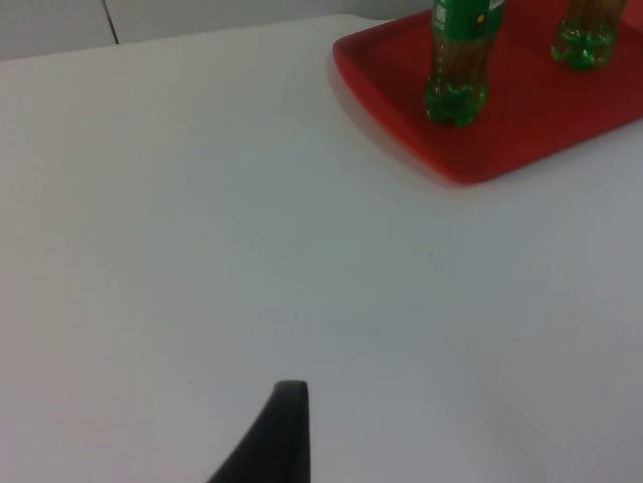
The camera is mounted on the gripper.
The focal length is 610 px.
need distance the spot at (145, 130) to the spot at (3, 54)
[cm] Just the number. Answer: 22.3
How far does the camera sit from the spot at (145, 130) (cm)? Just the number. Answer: 62.6
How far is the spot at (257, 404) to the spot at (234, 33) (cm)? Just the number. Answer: 48.0
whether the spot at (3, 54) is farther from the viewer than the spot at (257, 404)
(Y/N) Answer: Y
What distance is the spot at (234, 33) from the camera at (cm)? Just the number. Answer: 73.7
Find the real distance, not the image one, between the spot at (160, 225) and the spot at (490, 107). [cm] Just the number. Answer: 34.6
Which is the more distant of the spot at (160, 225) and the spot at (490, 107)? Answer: spot at (490, 107)
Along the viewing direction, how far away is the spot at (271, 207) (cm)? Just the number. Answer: 55.1
